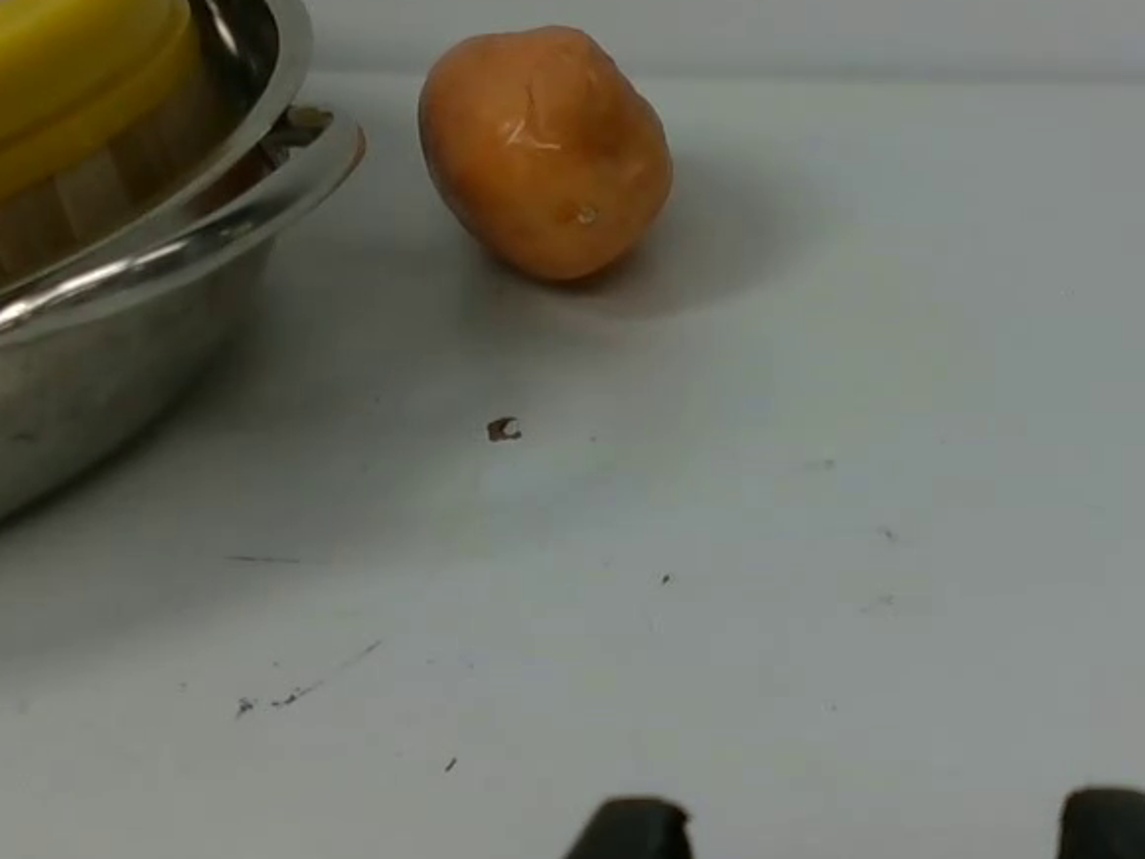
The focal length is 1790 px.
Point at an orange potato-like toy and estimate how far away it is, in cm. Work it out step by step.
Position in the image: (549, 164)
Opposite edges: (456, 46), (629, 251)
Apparent span = sqrt((629 - 456)**2 + (251 - 46)**2) = 268 px
Physical span ~ 7.0 cm
Depth = focal length * physical span / apparent span = 1790 * 7.0 / 268 = 46.8 cm
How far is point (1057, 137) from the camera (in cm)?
53.7
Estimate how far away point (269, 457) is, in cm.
42.6
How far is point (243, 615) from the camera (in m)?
0.379
